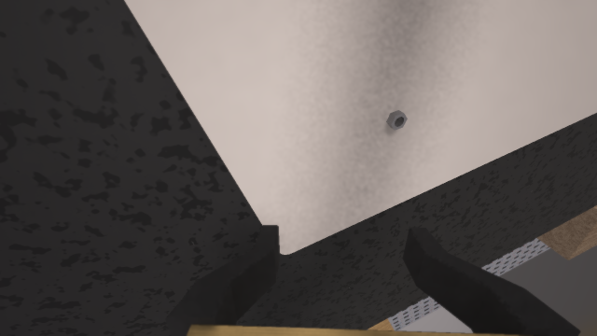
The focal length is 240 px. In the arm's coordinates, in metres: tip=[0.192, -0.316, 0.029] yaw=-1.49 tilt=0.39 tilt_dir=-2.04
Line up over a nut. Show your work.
Nut: pixel (399, 120)
Spot straight below the gripper: (298, 165)
Offset right in the picture ≈ 0.085 m
Offset up in the picture ≈ 0.026 m
Picture right, in the arm's axes = (cos(yaw), sin(yaw)) = (cos(-1.49), sin(-1.49)) = (0.081, -0.997)
Picture up, in the arm's axes = (-sin(yaw), cos(yaw)) = (0.997, 0.081)
Move = offset right · picture right + offset up · picture up = 0.085 · (0.081, -0.997) + 0.026 · (0.997, 0.081) = (0.033, -0.083) m
Goal = tip + move = (0.192, -0.316) + (0.033, -0.083) = (0.225, -0.399) m
Length of the move = √(0.033² + (-0.083)²) = 0.089 m
Lined up before the move (within 0.02 m)? 0.089 ≥ 0.02, so no
